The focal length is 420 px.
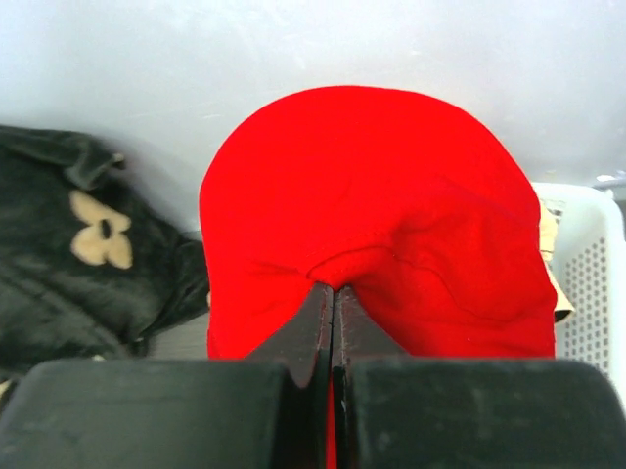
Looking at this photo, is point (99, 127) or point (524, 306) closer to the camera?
point (524, 306)

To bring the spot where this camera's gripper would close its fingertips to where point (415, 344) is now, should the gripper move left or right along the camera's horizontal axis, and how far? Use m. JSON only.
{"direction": "right", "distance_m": 0.028}

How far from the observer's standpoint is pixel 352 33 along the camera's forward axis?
368 mm

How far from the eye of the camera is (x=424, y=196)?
0.163 m

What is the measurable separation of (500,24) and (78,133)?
1.460 ft

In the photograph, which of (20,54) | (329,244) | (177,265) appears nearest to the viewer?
(329,244)

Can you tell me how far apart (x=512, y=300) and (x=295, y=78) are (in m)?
0.325

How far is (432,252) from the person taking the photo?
0.158m

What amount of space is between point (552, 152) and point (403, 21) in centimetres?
25.8

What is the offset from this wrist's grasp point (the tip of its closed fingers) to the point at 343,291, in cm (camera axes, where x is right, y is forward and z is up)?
(0.3, -1.9, 0.2)

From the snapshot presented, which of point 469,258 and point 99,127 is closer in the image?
point 469,258

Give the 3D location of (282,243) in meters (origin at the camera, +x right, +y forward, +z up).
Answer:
(-0.012, 0.168, -0.004)

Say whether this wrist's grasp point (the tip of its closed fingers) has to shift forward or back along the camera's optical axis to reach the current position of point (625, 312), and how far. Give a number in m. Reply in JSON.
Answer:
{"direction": "forward", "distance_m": 0.211}

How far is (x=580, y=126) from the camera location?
1.449 feet

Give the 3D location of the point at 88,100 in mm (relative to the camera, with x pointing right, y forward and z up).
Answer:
(-234, 458, 141)

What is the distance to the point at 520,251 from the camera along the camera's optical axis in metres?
0.168

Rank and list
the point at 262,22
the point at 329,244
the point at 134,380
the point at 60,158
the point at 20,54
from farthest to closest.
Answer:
1. the point at 60,158
2. the point at 20,54
3. the point at 262,22
4. the point at 329,244
5. the point at 134,380

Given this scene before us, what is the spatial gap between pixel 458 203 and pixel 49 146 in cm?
44.0

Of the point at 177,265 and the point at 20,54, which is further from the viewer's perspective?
the point at 177,265

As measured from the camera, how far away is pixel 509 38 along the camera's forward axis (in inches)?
14.10

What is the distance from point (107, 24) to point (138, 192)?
0.869 feet

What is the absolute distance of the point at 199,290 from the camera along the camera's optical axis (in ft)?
2.003

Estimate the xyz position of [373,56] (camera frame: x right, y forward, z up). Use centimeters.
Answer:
(5.6, 38.6, 16.4)

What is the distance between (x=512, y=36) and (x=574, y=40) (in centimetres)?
5.5

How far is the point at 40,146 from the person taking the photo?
0.443m

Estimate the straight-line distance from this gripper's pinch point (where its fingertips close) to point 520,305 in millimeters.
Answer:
77

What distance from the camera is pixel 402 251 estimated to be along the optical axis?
15.4 centimetres
